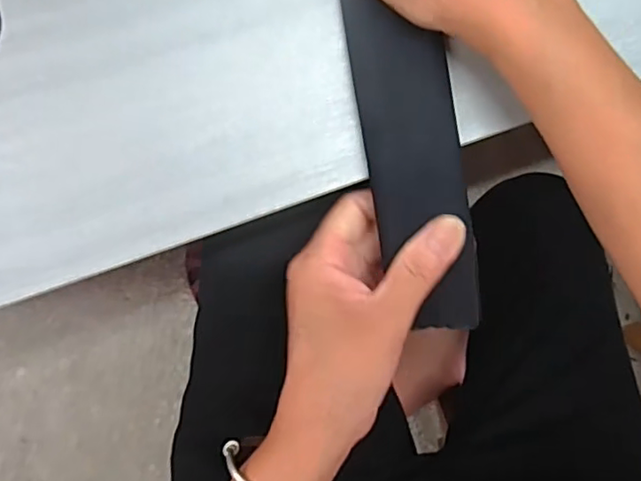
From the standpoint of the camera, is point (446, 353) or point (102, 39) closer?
point (102, 39)

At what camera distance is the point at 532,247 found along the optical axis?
50.7 centimetres

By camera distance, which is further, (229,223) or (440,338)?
(440,338)

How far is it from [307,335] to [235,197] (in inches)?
3.15

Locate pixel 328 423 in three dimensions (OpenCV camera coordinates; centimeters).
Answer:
(0.6, 8.4, 28.7)

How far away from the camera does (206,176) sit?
0.31 metres

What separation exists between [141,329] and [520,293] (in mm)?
724

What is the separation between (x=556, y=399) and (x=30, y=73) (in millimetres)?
443

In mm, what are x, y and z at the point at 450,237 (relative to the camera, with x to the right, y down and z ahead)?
(64, -2, 282)

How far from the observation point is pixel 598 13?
30.8 cm

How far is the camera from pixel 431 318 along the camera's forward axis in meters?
0.32

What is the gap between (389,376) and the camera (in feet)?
0.96

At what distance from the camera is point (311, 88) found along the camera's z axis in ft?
1.02

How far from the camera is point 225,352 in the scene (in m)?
0.47

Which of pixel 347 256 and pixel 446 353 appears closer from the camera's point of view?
pixel 347 256

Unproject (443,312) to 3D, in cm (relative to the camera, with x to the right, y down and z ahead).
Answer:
(6.7, 3.7, 31.5)

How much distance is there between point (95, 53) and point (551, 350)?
411 millimetres

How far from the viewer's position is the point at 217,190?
314 mm

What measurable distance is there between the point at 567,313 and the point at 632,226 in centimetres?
25.3

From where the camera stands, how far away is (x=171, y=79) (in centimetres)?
31.2

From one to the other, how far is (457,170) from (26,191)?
8.41 inches
